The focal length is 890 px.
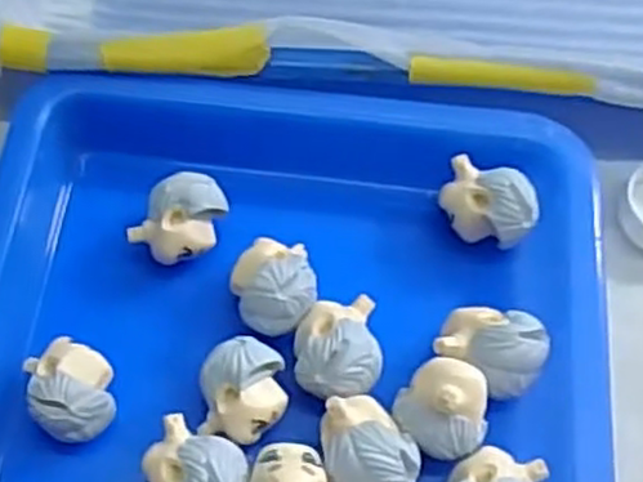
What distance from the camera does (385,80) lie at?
0.28 m

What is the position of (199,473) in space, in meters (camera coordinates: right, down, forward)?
(-0.030, 0.058, 0.217)

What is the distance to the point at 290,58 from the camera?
0.28 metres

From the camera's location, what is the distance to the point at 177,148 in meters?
0.28

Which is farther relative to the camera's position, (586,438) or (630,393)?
(630,393)

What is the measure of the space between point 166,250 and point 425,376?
8.2cm

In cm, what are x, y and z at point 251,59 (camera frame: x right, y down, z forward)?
(-2.2, -5.5, 27.4)

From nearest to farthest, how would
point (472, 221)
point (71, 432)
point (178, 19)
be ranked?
1. point (71, 432)
2. point (472, 221)
3. point (178, 19)

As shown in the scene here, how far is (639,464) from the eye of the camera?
25.9 centimetres

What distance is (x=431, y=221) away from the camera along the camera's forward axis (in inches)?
11.16

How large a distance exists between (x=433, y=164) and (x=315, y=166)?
0.04 m

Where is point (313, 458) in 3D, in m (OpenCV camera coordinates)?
(-0.002, 0.056, 0.230)

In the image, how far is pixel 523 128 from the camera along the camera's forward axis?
0.28 m

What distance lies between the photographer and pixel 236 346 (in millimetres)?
236

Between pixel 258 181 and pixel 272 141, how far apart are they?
0.52 inches

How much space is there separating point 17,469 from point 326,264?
11.4cm

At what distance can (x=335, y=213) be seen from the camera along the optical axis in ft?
0.93

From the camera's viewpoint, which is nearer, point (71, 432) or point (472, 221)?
point (71, 432)

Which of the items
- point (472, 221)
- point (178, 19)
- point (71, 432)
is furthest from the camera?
point (178, 19)

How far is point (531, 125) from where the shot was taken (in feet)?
0.91

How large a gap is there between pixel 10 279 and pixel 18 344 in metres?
0.02

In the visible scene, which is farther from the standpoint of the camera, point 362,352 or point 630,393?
point 630,393

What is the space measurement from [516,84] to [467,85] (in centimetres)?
1.4
